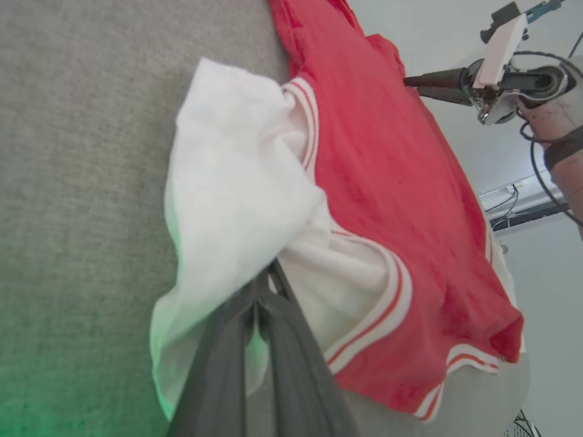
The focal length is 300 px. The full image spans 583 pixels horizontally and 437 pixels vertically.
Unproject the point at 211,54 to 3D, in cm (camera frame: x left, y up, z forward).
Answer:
(3.3, 6.9, 12.0)

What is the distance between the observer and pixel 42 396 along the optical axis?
6.3cm

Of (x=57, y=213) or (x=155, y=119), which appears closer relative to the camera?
(x=57, y=213)

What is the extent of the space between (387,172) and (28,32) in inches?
7.18

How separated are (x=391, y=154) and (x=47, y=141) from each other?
0.628 ft

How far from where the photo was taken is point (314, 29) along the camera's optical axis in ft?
0.577

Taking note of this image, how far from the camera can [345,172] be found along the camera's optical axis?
0.158 m

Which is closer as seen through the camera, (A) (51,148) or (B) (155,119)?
(A) (51,148)

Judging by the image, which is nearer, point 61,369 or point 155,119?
point 61,369

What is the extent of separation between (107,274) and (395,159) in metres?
0.188

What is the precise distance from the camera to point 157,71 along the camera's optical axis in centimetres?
9.9

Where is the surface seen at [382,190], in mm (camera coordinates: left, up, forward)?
(-52, 16, 179)

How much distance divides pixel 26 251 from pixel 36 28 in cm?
6.5

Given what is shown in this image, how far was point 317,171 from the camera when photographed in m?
0.146

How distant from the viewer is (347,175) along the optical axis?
15.9 centimetres

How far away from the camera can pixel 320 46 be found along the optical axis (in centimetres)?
17.5

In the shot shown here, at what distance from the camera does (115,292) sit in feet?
0.250

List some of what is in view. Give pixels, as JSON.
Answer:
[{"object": "white sleeve", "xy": [232, 199]}]
